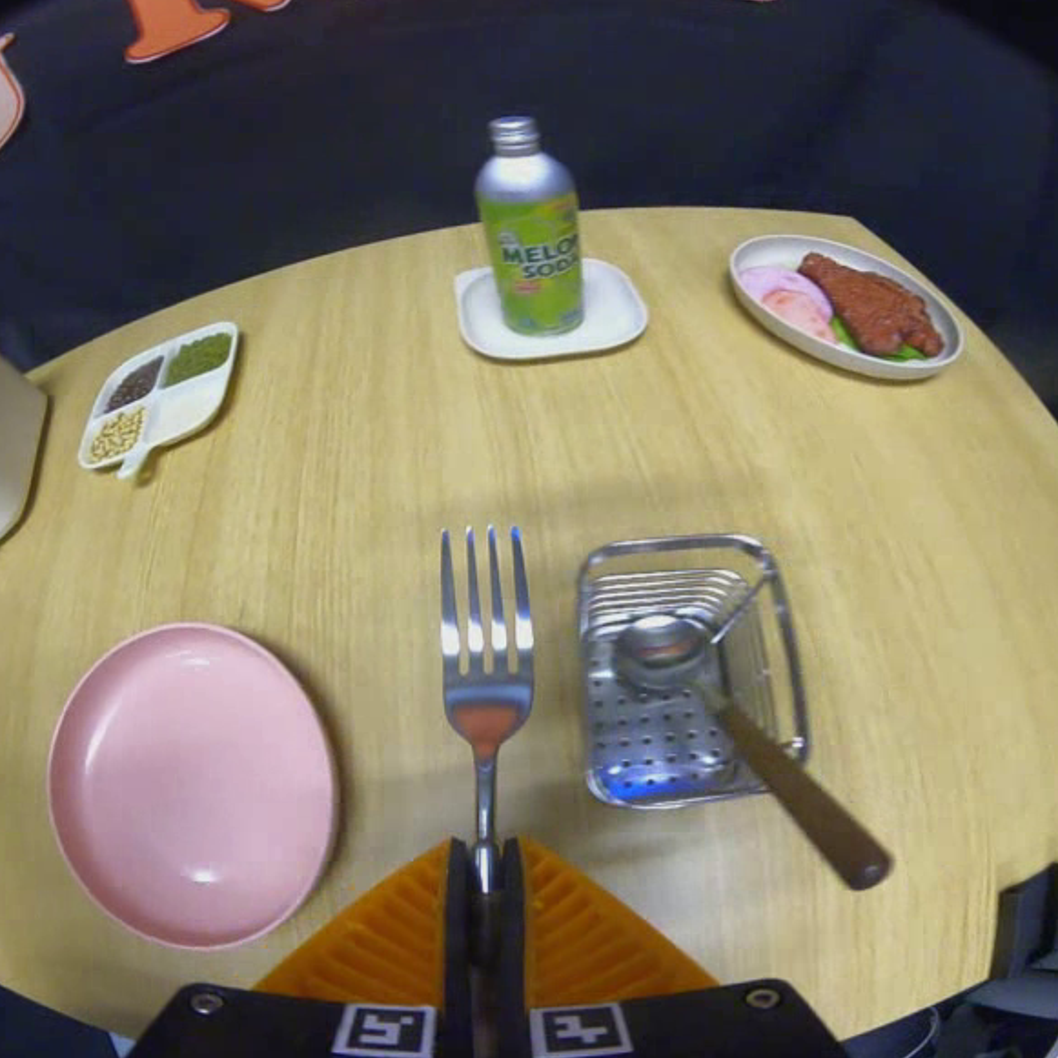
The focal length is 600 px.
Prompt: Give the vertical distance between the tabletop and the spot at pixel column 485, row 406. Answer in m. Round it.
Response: 0.00 m

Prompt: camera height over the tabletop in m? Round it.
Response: 0.29 m

